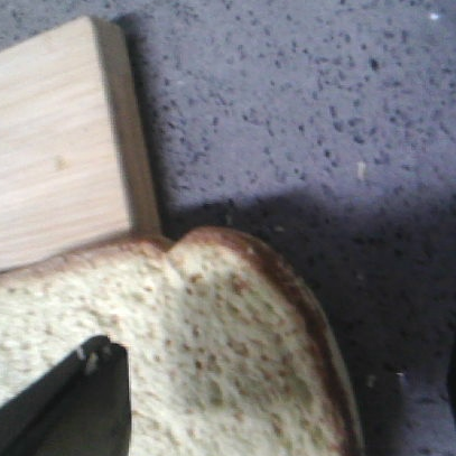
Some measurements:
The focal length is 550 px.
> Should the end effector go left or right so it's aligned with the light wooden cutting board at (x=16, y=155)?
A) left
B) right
A) left
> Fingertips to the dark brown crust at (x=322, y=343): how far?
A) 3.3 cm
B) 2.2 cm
B) 2.2 cm
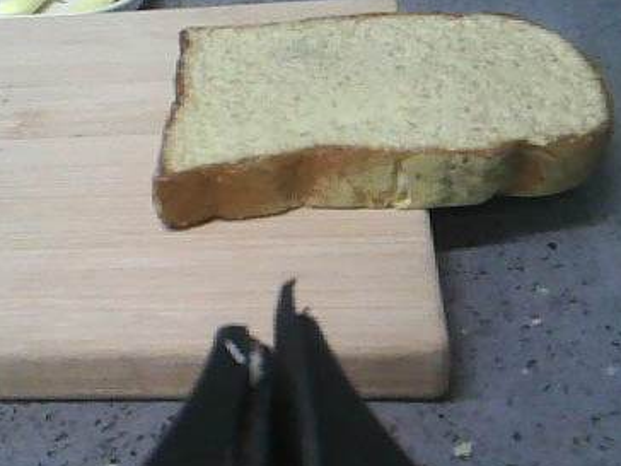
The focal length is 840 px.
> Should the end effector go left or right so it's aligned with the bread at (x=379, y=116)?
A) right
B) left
A) right
